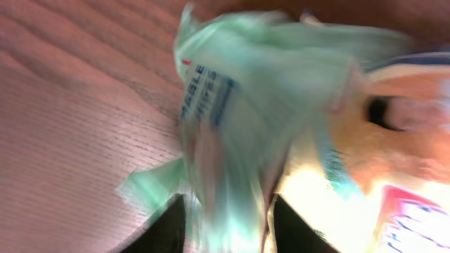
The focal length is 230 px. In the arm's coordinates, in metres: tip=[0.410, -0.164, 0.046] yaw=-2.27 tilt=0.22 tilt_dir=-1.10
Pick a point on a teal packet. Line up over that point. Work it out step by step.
Teal packet: at (247, 115)
Going straight down, the gripper lands at: (217, 158)
Offset right in the picture ≈ 0.012 m
Offset up in the picture ≈ 0.036 m
Picture right, in the arm's axes = (cos(yaw), sin(yaw)) = (cos(-2.27), sin(-2.27)) = (-0.644, -0.765)
Picture up, in the arm's axes = (-sin(yaw), cos(yaw)) = (0.765, -0.644)
Move = offset right * picture right + offset up * picture up = 0.012 * (-0.644, -0.765) + 0.036 * (0.765, -0.644) = (0.020, -0.032) m
Target = tip + move = (0.410, -0.164) + (0.020, -0.032) = (0.430, -0.196) m
Length of the move = sqrt(0.020^2 + (-0.032)^2) = 0.038 m
Lined up before the move (within 0.02 m)? 0.038 >= 0.02, so no
